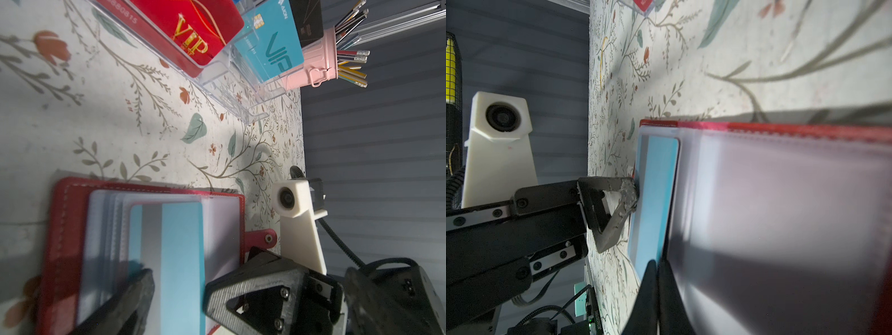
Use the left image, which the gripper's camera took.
Is the light-blue credit card near <181, 250> less than 2.9 cm from the gripper's fingertips? -> No.
